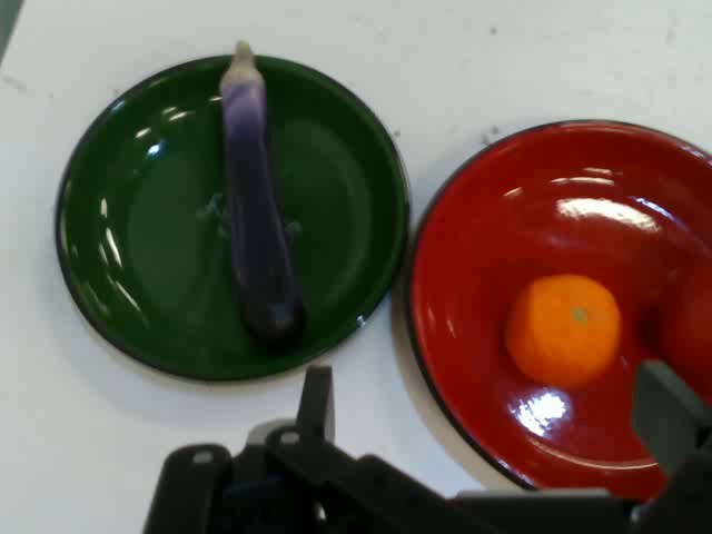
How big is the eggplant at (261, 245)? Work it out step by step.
Actual size ~ 18.7 cm
Edges: (229, 68), (279, 343)
Size in the image = sqrt((279 - 229)**2 + (343 - 68)**2) = 280 px
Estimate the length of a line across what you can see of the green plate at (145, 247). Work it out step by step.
Actual size ~ 22.3 cm
Edges: (57, 218), (407, 218)
Size in the image = 407 - 57 = 350 px
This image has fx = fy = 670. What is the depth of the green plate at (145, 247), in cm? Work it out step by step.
Depth = focal length * actual size / size in the image = 670 * 22.3 / 350 = 42.7 cm
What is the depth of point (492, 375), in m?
0.412
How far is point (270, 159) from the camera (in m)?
0.442
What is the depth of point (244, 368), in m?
0.397
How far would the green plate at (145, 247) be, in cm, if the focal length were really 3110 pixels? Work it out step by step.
Depth = focal length * actual size / size in the image = 3110 * 22.3 / 350 = 198.2 cm
